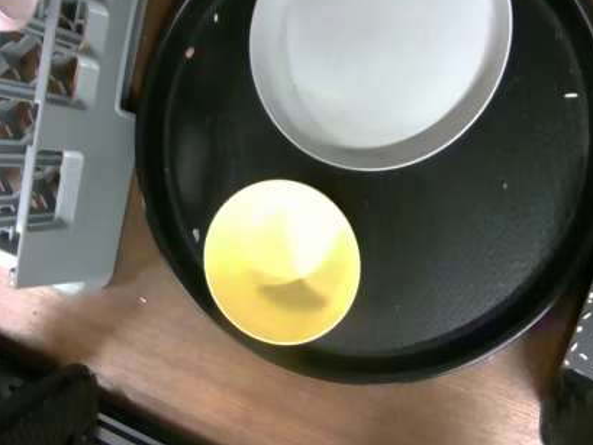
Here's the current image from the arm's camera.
Q1. Order pixel 254,371 and pixel 406,67 by distance to the camera: which is closest?
A1. Pixel 406,67

Q2. I'd like the distance from the camera to pixel 345,306.
A2. Around 0.334 meters

Q3. how far away is pixel 306,83 from the camera in this shot
A3. Around 0.373 meters

Q4. How far is it from pixel 276,257 over to pixel 345,306?
A4. Around 0.082 meters

Q5. please estimate depth for pixel 457,225
A5. Around 0.346 meters

Q6. Any idea how far pixel 254,371 is from pixel 225,284?
A6. Around 0.102 meters

Q7. Report the depth value at pixel 225,284.
A7. Around 0.361 meters

Q8. Give me the depth of pixel 276,257.
A8. Around 0.389 meters

